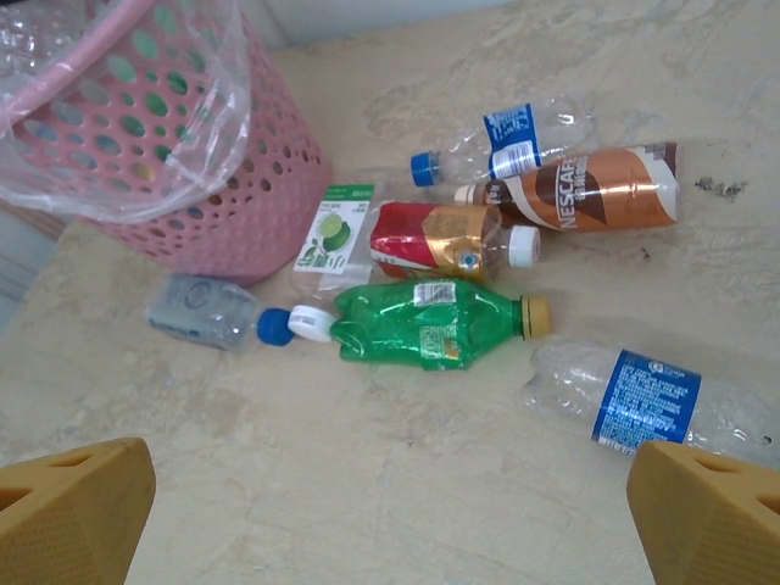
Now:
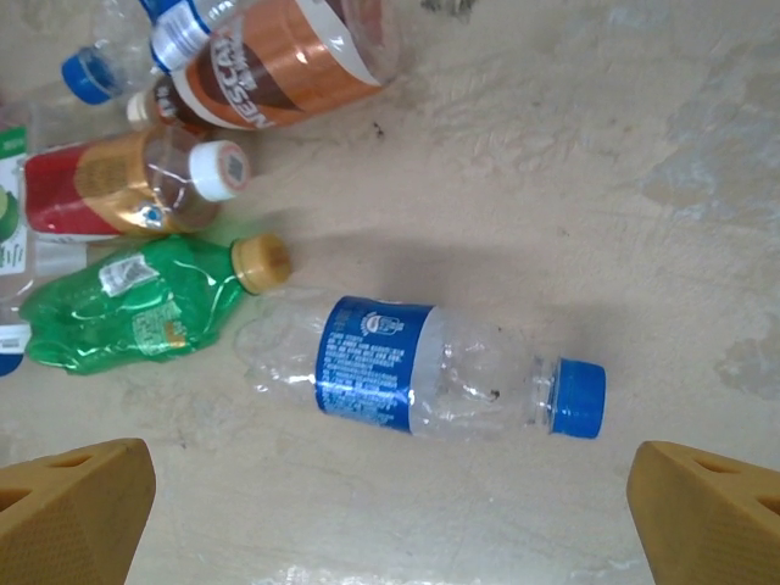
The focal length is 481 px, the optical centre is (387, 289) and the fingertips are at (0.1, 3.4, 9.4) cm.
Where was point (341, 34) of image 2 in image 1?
[669, 182]
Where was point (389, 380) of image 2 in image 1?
[673, 407]
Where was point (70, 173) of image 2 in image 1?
[421, 218]
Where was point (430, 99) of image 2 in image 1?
[694, 243]
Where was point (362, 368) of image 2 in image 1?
[650, 394]
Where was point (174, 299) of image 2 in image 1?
[457, 324]
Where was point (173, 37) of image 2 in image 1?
[512, 159]
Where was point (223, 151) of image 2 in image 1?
[536, 234]
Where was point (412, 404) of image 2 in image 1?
[689, 432]
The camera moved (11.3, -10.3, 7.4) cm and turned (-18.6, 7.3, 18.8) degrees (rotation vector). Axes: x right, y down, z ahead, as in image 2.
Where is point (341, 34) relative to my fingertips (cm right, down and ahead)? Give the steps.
Same point in image 1: (669, 182)
Lens distortion: small
Without the rotation = (669, 182) rotated by (18.6, -7.3, -18.8) degrees = (551, -76)
Disparity in x = 551 - 341 = 210 px
Pixels from centre = 551 - 387 = 164 px
Depth = (focal length * move right - pixels from centre * move ahead) / disparity = (481 * 11.3 - 164 * 7.4) / 210 = (5435.3 - 1213.6) / 210 = 4221.7 / 210 = 20.1 cm
Right of the camera = (x - centre x) * depth / focal length = (341 - 387) * 20.1 / 481 = -1.9 cm
Down from the camera = (y - centre y) * depth / focal length = (34 - 289) * 20.1 / 481 = -10.7 cm
Offset = (right, down, depth) - fingertips = (-1.9, -10.7, 20.1) - (0.1, 3.4, 9.4) = (-2.0, -14.1, 10.7) cm
Between the fingers? no
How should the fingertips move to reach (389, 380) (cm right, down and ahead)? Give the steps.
Same point in image 1: (673, 407)
Lens distortion: small
Without the rotation = (673, 407) rotated by (18.6, -7.3, -18.8) degrees = (593, 166)
Disparity in y = 166 - 380 = -214 px
Pixels from centre = 166 - 289 = -123 px
Depth = (focal length * move down - pixels from centre * move ahead) / disparity = (481 * (-10.3) - (-123) * 7.4) / (-214) = (-4954.3 - (-910.2)) / (-214) = -4044.1 / (-214) = 18.9 cm
Right of the camera = (x - centre x) * depth / focal length = (389 - 387) * 18.9 / 481 = 0.1 cm
Down from the camera = (y - centre y) * depth / focal length = (380 - 289) * 18.9 / 481 = 3.6 cm
Offset = (right, down, depth) - fingertips = (0.1, 3.6, 18.9) - (0.1, 3.4, 9.4) = (0.0, 0.2, 9.5) cm
Between the fingers? no
